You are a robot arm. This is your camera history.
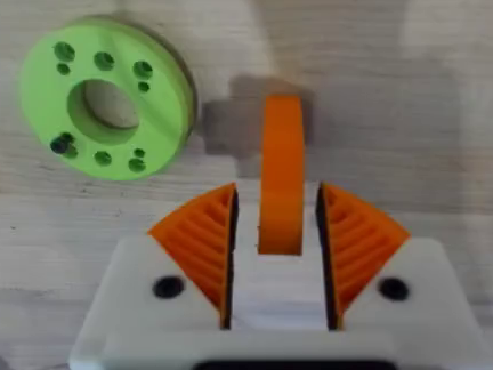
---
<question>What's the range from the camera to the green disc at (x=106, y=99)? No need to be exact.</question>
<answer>Estimated at 24 centimetres.</answer>
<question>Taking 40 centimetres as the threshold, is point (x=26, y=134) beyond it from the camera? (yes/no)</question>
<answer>no</answer>
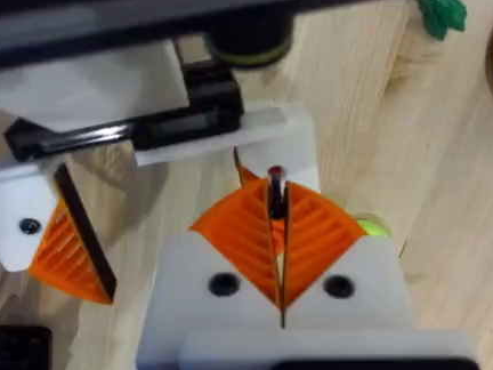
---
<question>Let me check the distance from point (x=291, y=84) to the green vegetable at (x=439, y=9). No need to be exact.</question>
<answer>Straight line: 14 centimetres.</answer>
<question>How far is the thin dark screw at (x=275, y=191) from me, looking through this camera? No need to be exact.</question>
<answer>Roughly 18 centimetres.</answer>
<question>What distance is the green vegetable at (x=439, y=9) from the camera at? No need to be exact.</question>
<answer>Looks like 35 centimetres.</answer>
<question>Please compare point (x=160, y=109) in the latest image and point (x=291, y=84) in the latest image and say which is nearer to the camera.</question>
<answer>Point (x=160, y=109) in the latest image is closer to the camera.</answer>
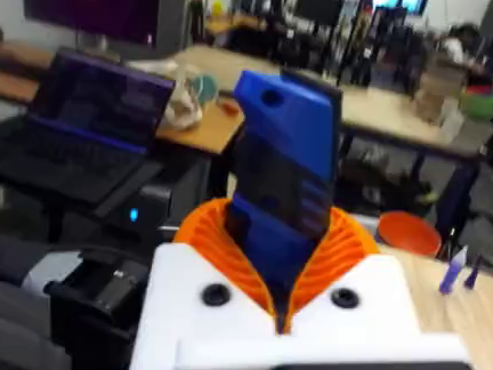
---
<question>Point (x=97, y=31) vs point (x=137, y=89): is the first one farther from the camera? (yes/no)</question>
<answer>yes</answer>
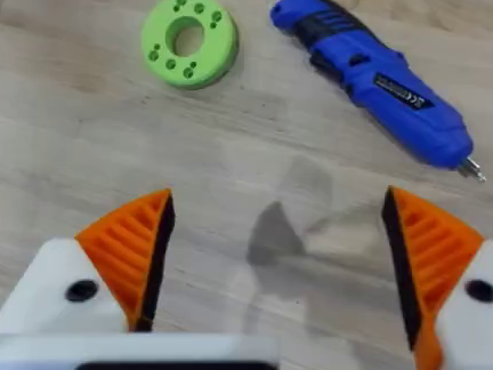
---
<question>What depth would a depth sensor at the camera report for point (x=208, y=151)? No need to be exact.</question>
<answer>Depth: 40 centimetres.</answer>
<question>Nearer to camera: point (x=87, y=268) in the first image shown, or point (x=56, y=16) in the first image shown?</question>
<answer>Point (x=56, y=16) in the first image shown is nearer.</answer>
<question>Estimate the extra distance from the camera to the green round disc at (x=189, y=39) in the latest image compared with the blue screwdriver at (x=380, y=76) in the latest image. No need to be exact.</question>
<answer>The green round disc at (x=189, y=39) in the latest image sits 8 centimetres further back.</answer>
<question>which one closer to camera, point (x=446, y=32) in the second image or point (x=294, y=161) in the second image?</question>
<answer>The closer one is point (x=294, y=161) in the second image.</answer>
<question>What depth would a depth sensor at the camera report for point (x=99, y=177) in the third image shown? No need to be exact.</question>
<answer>Looks like 83 centimetres.</answer>
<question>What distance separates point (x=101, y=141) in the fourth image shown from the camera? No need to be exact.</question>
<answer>42 centimetres or so.</answer>
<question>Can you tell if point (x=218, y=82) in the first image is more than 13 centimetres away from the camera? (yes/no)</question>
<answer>yes</answer>
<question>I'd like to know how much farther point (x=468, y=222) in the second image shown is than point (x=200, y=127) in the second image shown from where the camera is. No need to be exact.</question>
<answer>Approximately 28 centimetres.</answer>
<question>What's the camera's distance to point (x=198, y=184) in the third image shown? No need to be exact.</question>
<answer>Maybe 160 centimetres.</answer>
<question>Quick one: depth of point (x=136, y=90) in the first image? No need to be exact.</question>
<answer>It's 22 centimetres away.</answer>
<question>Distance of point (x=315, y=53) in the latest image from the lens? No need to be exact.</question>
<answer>The depth is 35 centimetres.</answer>
